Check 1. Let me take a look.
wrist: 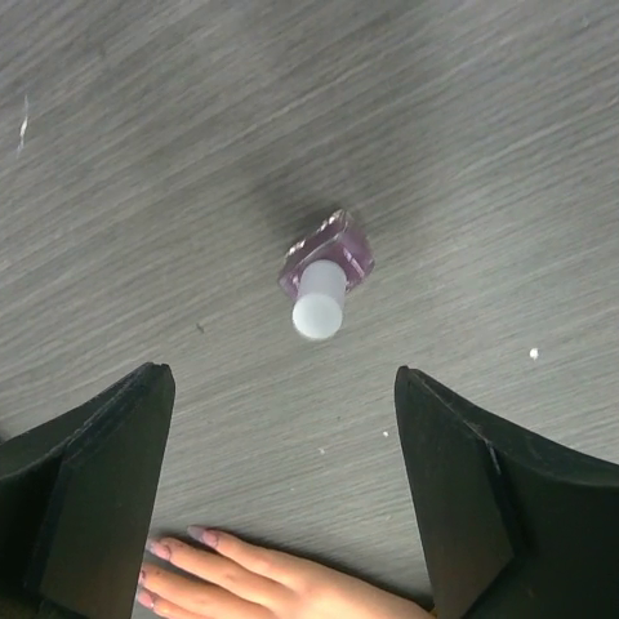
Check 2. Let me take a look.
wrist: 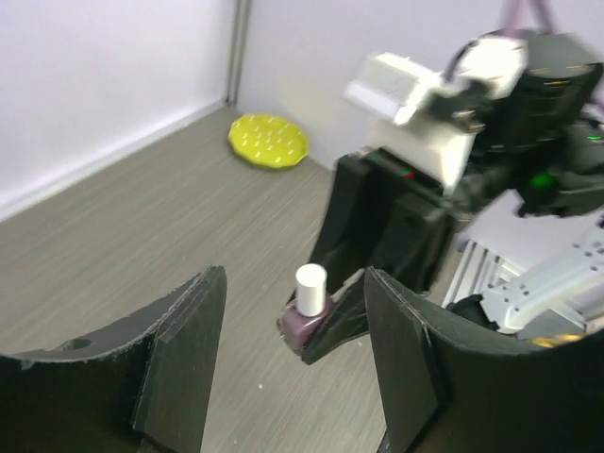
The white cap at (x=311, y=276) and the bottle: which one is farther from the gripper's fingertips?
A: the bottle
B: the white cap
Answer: A
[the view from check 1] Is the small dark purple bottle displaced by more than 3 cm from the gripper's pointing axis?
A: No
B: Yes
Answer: A
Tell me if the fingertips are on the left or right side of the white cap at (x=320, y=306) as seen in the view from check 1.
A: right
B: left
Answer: B
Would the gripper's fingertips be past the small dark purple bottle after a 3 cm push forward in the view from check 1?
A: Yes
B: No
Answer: B
